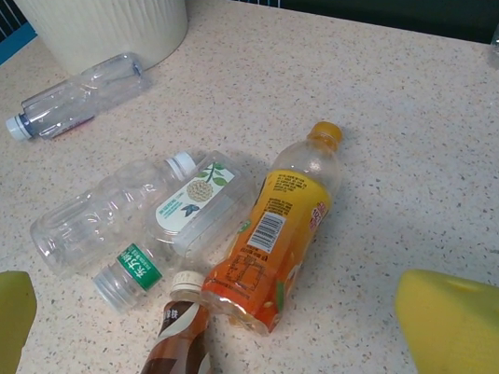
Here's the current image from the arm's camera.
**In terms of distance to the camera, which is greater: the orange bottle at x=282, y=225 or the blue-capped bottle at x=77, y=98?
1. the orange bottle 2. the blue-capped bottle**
2

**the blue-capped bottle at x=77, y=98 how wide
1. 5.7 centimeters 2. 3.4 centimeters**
1

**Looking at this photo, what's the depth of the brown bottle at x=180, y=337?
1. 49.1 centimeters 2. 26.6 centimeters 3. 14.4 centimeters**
2

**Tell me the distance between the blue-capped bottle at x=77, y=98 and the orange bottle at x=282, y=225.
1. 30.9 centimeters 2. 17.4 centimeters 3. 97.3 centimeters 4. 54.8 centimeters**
1

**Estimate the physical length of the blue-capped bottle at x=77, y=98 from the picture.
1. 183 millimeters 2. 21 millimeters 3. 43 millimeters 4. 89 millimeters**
1

